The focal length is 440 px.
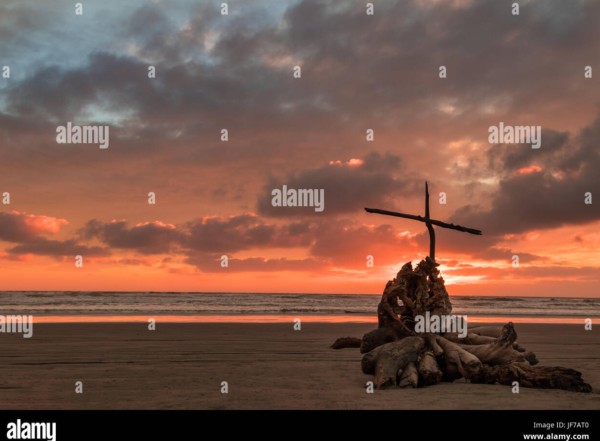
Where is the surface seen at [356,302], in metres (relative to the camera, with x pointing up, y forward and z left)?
(-13.47, 72.26, -9.29)

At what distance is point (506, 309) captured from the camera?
58.0 meters

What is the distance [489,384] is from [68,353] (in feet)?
40.8

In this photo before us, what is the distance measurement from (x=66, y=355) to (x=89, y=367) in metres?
2.63

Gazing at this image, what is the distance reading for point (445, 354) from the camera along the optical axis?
11.0 m

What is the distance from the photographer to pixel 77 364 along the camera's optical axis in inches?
484

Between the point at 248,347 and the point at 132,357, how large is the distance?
4.30 metres

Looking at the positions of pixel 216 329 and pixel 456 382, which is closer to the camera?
pixel 456 382

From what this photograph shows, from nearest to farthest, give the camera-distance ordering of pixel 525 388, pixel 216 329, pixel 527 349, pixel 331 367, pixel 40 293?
pixel 525 388 < pixel 331 367 < pixel 527 349 < pixel 216 329 < pixel 40 293

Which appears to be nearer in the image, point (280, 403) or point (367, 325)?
point (280, 403)

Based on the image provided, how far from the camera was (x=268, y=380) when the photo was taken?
1017 centimetres

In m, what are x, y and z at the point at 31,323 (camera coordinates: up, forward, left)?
(-6.02, 25.66, 15.67)

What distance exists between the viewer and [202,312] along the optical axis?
137 ft

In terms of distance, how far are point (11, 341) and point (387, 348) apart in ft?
49.0

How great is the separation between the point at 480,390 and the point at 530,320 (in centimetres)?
3134

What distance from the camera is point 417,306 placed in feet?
44.0

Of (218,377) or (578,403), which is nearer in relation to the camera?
(578,403)

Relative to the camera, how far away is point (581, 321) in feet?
118

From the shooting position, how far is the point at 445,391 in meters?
9.25

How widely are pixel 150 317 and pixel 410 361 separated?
2762 cm

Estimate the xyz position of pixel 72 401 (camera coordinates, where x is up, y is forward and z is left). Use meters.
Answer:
(-3.35, 8.13, 4.20)

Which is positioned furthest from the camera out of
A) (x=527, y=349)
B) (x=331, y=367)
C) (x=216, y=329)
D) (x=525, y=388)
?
(x=216, y=329)
